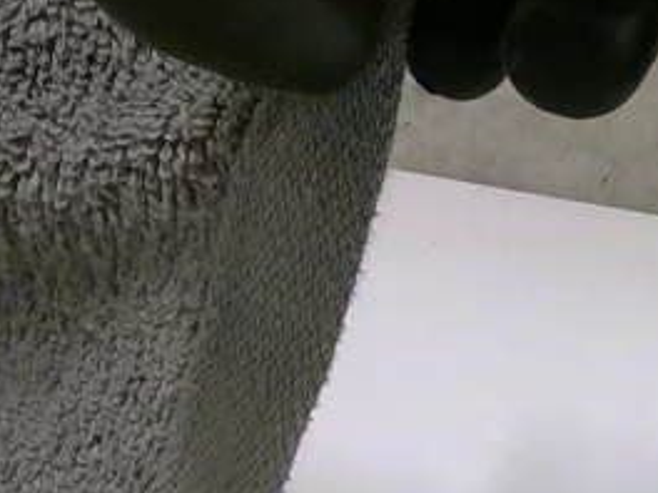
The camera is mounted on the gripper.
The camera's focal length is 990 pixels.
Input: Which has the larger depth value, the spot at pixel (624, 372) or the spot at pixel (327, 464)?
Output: spot at pixel (624, 372)
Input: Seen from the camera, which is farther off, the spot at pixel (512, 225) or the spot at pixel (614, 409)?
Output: spot at pixel (512, 225)
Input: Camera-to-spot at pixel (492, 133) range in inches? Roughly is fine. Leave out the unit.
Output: 26
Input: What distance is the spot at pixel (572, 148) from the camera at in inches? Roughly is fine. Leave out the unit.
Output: 26
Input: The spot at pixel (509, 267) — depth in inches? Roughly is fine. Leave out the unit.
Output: 20
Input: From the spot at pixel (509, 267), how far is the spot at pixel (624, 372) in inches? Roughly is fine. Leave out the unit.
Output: 5
